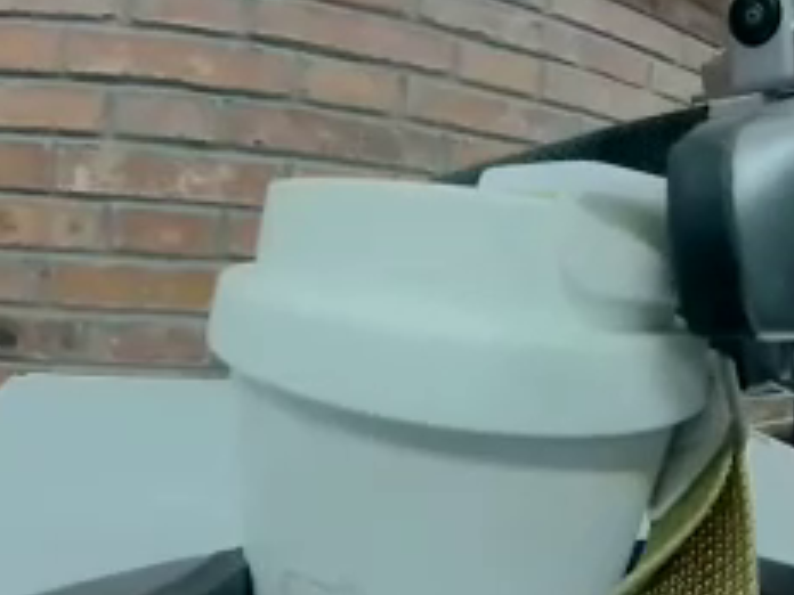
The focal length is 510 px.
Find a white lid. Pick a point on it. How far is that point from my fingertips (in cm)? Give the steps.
Where the fingertips would meet: at (465, 541), depth ≈ 11.0 cm
White lid: at (515, 306), depth ≈ 5.1 cm
Ahead = object depth - fingertip depth = 5.1 - 11.0 = -5.9 cm
Right of the fingertips ≈ 0.0 cm
Down from the fingertips ≈ -5.3 cm
Total distance = √(ahead² + right² + down²) = √((-5.9)² + 0.0² + (-5.3)²) = 7.9 cm
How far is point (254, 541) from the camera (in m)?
0.073
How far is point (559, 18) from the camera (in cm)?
60.7
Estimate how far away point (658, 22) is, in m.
0.663
